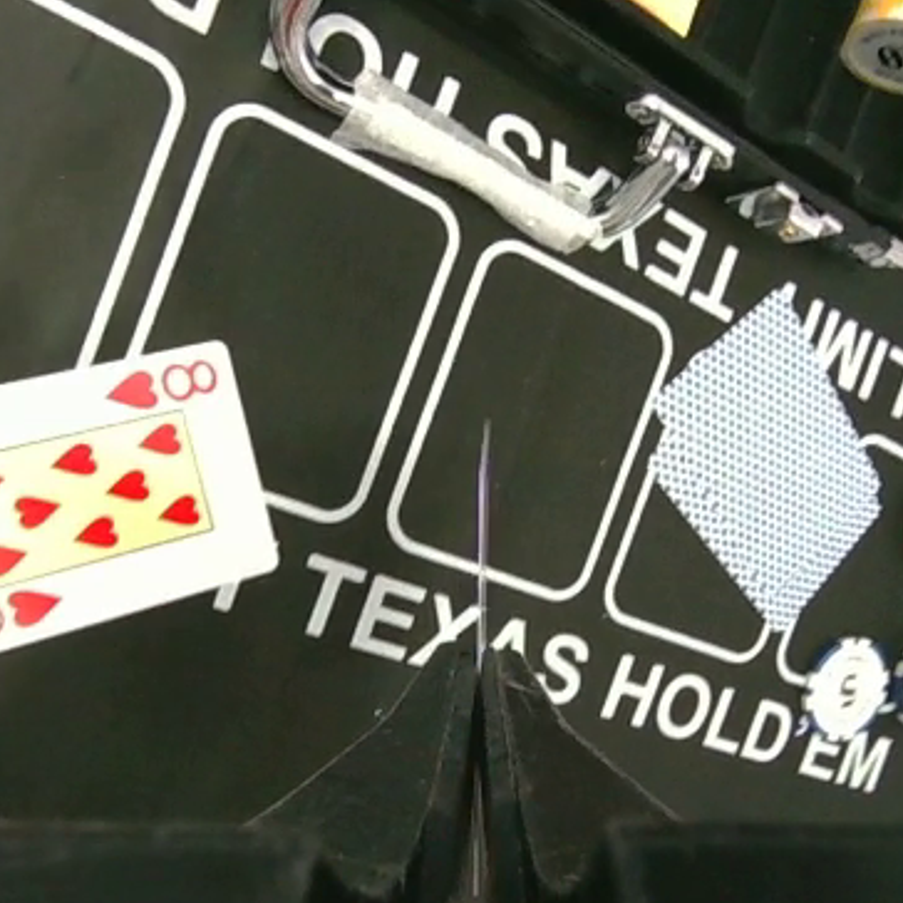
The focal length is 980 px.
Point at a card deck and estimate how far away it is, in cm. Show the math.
Pixel: (58, 504)
Opposite edges: (35, 379), (96, 622)
Span in pixels = sqrt((96 - 35)^2 + (622 - 379)^2) = 251 px
Actual span: about 6.2 cm
Distance from the camera = focal length * actual span / span in pixels = 980 * 6.2 / 251 = 24.2 cm
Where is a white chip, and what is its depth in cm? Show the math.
Pixel: (844, 693)
Opposite edges: (812, 725), (882, 655)
Span in pixels = sqrt((882 - 812)^2 + (725 - 655)^2) = 99 px
Actual span: about 3.8 cm
Distance from the camera = focal length * actual span / span in pixels = 980 * 3.8 / 99 = 37.6 cm
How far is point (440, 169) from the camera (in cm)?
26.1
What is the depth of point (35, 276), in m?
0.230
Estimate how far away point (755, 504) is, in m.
0.332
